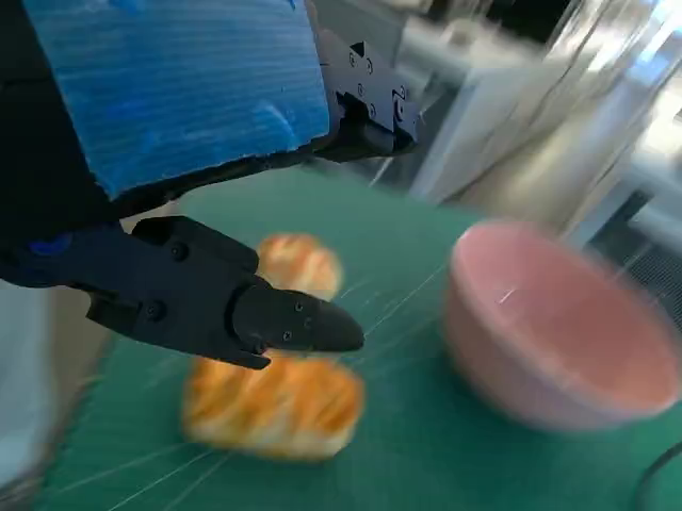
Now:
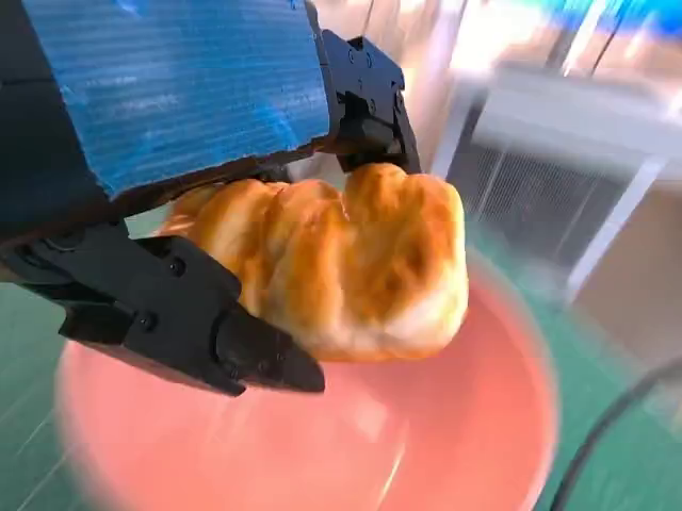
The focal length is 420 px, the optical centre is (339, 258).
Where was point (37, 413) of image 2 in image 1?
[349, 294]
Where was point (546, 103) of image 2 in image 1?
out of view
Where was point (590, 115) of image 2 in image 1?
out of view
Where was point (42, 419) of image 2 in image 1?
[351, 298]
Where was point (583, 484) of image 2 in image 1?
[657, 471]
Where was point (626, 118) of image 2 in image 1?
out of view
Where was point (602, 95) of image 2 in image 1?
out of view
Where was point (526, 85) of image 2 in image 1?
out of view
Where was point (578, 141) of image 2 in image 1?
out of view
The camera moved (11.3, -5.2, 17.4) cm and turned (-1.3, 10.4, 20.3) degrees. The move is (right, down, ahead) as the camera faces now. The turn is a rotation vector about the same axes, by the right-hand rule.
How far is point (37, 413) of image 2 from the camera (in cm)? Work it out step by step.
Match in image 1: (349, 294)
Lens distortion: small
Corrected for the turn = (349, 294) rotated by (1.3, -10.4, -20.3) degrees = (284, 293)
Shift in x = 284 − 37 = 247 px
Pixels from centre = 284 − 339 = -55 px
Depth = (focal length × move right − pixels from centre × move ahead) ÷ shift = (420 × 11.3 − (-55) × 17.4) ÷ 247 = (4746 − (-957)) ÷ 247 = 5703 ÷ 247 = 23.1 cm
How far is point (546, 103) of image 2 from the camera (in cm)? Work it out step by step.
Match in image 1: out of view, so can't triangulate
Estimated depth ≈ 86.5 cm
